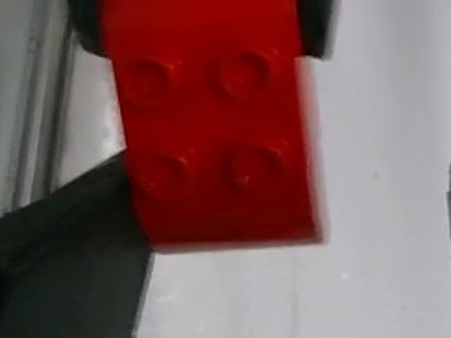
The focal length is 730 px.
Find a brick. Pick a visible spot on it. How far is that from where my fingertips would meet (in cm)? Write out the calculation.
Where the fingertips would meet: pixel (301, 167), depth ≈ 14.9 cm
Brick: pixel (211, 98), depth ≈ 11.8 cm
Ahead = object depth - fingertip depth = 11.8 - 14.9 = -3.1 cm
Right of the fingertips ≈ -1.3 cm
Down from the fingertips ≈ -1.5 cm
Straight-line distance = sqrt(ahead^2 + right^2 + down^2) = sqrt((-3.1)^2 + (-1.3)^2 + (-1.5)^2) = 3.7 cm
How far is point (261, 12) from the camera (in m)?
0.116
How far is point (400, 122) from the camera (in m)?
0.547
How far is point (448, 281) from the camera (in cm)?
52.0
